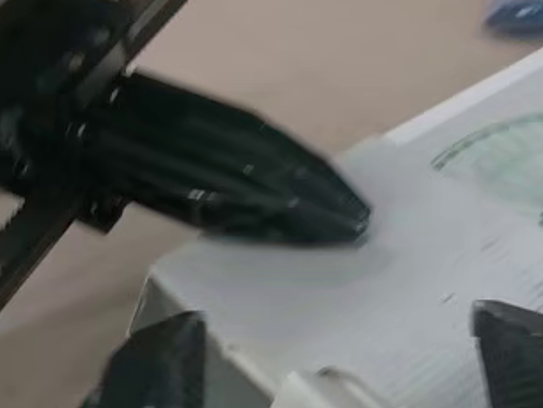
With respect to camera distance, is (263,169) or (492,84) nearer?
(263,169)

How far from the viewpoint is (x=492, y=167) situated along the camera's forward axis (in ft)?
0.671

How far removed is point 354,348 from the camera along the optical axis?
0.149 metres

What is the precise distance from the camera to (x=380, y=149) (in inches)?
8.29

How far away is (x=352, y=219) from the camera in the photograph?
16.8 centimetres

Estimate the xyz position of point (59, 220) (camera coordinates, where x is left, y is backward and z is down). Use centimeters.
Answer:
(5.6, -18.5, 0.5)

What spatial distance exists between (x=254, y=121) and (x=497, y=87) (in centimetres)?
10.8

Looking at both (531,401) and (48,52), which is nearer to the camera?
(531,401)

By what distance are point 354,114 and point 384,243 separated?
0.229 m

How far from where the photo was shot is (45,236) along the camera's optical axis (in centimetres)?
18.1

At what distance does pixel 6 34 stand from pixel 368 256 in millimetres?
107

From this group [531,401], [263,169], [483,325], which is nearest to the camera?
[531,401]

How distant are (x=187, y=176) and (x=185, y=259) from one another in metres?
0.023

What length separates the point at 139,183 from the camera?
0.173 m

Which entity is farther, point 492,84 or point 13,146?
point 492,84

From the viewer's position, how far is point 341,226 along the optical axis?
6.60 inches

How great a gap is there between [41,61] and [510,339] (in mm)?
133

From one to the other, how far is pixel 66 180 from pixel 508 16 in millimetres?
319

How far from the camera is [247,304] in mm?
163

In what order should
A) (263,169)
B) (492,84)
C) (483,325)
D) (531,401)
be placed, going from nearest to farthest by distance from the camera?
(531,401), (483,325), (263,169), (492,84)

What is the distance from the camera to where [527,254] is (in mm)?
168

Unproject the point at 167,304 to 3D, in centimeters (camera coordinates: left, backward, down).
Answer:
(2.6, -17.2, 2.5)

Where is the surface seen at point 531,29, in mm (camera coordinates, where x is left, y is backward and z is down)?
(-152, -416, -102)
